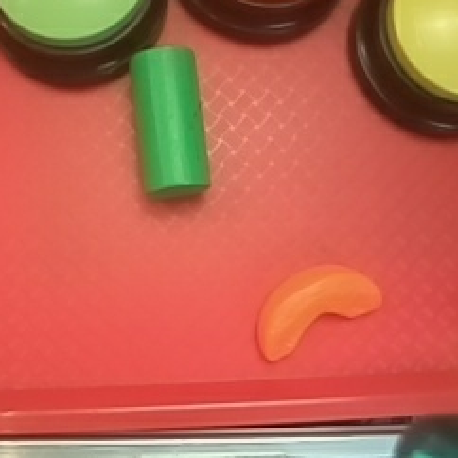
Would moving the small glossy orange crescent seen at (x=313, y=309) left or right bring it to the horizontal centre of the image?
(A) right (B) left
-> B
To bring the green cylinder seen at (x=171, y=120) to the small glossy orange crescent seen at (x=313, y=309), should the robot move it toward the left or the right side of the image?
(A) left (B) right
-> B
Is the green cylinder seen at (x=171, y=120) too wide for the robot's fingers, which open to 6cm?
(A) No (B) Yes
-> A
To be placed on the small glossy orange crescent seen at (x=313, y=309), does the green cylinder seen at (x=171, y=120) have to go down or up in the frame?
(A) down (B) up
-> A
